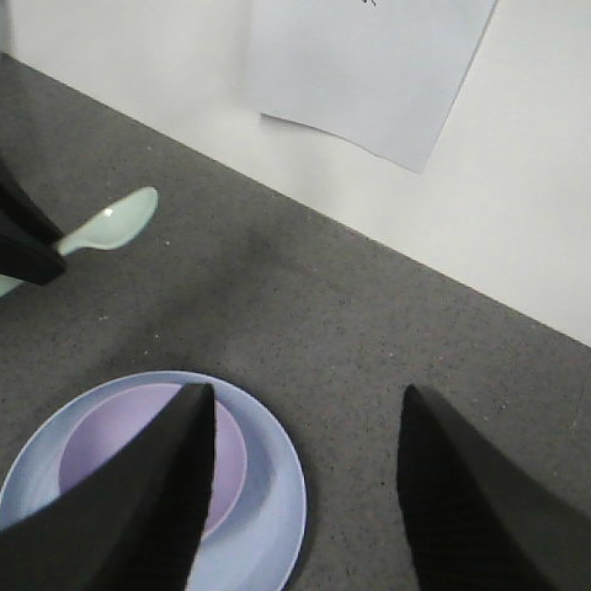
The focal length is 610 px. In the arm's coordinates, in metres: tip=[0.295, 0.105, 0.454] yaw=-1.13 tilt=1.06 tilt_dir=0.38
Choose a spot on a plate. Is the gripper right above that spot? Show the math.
Plate: pixel (250, 554)
Going straight down, the gripper lands: below the picture
Offset right in the picture: about 0.005 m
Offset up in the picture: about 0.076 m
Picture right, in the arm's axes = (cos(yaw), sin(yaw)) = (cos(-1.13), sin(-1.13)) = (0.427, -0.904)
Picture up, in the arm's axes = (-sin(yaw), cos(yaw)) = (0.904, 0.427)
Move = offset right * picture right + offset up * picture up = 0.005 * (0.427, -0.904) + 0.076 * (0.904, 0.427) = (0.071, 0.028) m
New position = tip + move = (0.295, 0.105) + (0.071, 0.028) = (0.366, 0.133) m
Distance to move = sqrt(0.071^2 + 0.028^2) = 0.076 m
Lined up (within 0.02 m)? 0.076 >= 0.02, so no
